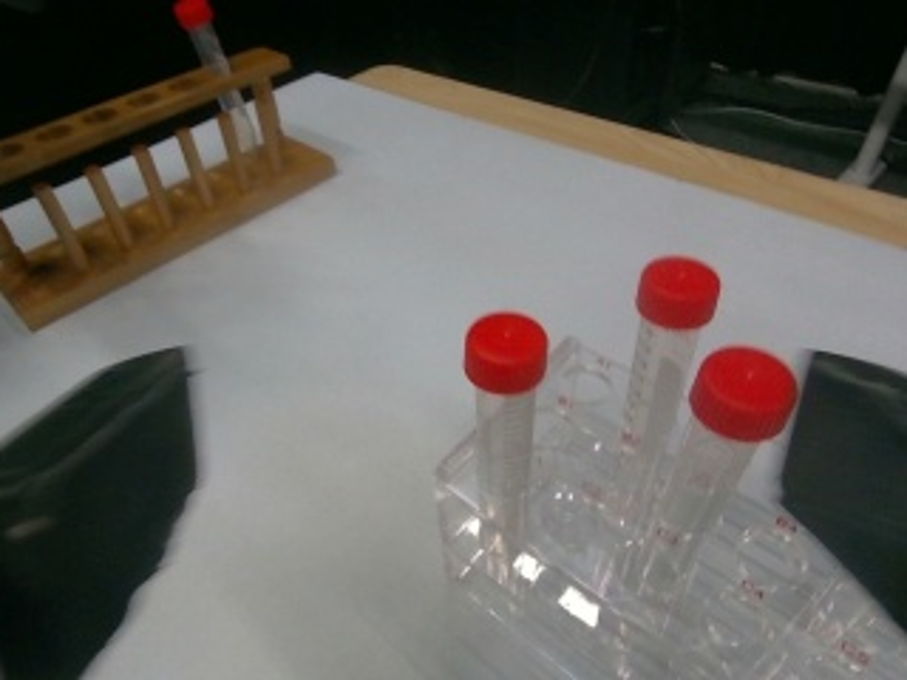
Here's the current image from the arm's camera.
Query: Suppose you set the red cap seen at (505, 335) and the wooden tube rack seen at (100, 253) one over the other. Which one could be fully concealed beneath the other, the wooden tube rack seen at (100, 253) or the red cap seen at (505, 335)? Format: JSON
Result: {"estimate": "the red cap"}
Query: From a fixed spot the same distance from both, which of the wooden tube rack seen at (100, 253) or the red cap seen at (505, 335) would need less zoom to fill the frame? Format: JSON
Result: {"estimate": "the wooden tube rack"}
